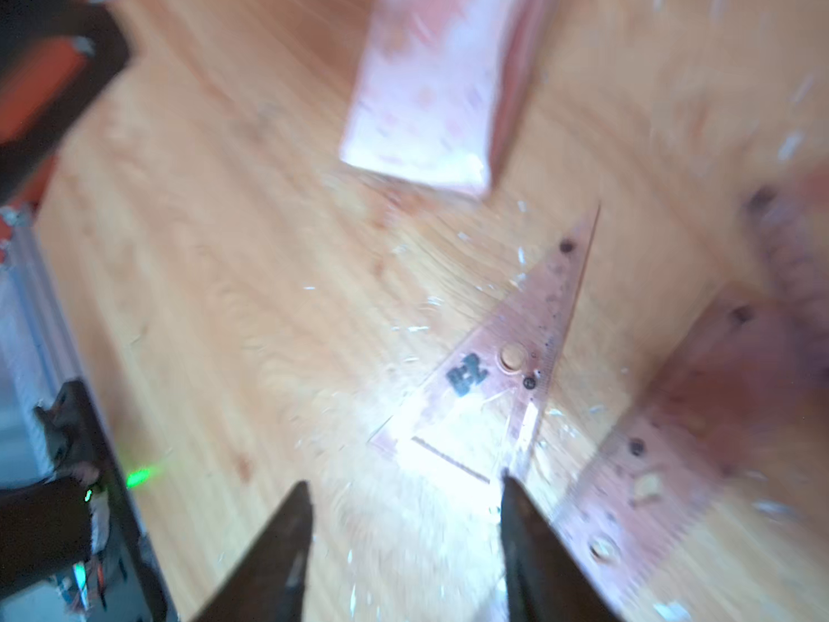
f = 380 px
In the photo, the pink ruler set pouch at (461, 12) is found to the right of the gripper.
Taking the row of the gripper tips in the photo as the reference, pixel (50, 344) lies above it.
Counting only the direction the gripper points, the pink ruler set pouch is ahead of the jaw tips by 0.120 m.
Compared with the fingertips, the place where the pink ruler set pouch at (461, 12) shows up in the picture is higher.
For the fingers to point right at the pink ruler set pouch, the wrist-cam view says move up.
